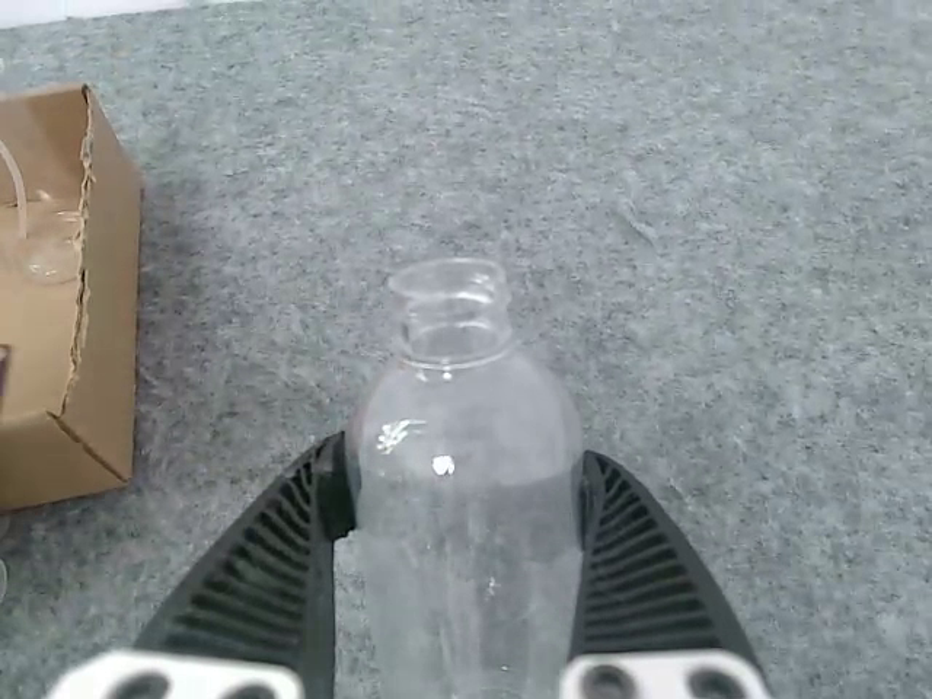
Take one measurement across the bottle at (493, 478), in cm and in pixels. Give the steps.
Physical size ≈ 4.5 cm
Edges: (351, 478), (577, 478)
Size in the image = 577 − 351 = 226 px
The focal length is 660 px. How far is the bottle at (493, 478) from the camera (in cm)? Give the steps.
Distance from the camera = focal length × physical size ÷ size in the image = 660 × 4.5 ÷ 226 = 13.1 cm
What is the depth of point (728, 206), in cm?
29.2
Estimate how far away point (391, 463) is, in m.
0.13
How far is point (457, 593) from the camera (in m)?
0.14
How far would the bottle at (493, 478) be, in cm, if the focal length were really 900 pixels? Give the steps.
Distance from the camera = focal length × physical size ÷ size in the image = 900 × 4.5 ÷ 226 = 17.9 cm
